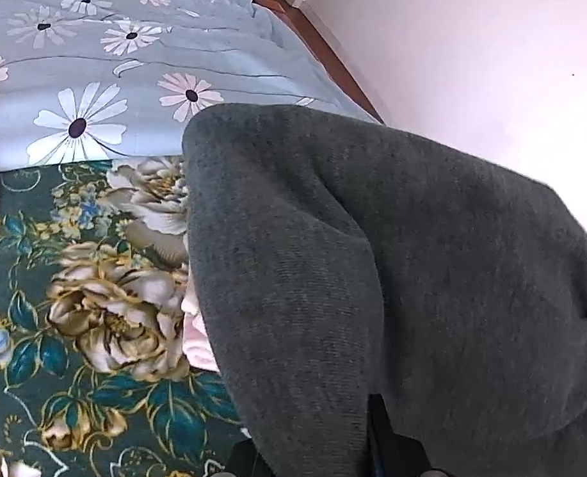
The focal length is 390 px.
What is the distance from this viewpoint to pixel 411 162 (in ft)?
0.47

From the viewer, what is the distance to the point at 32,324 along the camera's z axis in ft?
1.35

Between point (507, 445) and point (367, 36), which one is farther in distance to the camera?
point (367, 36)

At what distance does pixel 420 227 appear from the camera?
0.14 m

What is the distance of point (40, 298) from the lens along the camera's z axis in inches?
17.23

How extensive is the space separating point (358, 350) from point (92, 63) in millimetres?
811

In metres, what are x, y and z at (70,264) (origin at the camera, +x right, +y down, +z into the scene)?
(-0.310, 0.025, 0.484)

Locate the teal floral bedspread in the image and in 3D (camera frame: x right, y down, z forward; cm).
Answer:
(80, 315), at (-27.8, 8.9, 45.1)

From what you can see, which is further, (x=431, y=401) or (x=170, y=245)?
(x=170, y=245)

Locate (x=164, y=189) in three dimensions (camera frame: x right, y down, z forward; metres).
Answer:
(-0.217, -0.087, 0.638)

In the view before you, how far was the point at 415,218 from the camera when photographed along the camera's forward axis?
0.471 ft

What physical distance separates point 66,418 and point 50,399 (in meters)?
0.03

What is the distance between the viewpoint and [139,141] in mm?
642

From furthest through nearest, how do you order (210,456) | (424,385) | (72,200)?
(72,200) → (210,456) → (424,385)

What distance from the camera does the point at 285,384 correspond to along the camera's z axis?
0.09 metres

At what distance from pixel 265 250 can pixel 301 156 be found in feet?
0.13

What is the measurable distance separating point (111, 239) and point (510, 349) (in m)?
0.54

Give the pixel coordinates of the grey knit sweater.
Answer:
[388, 264]

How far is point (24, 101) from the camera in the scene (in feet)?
1.84
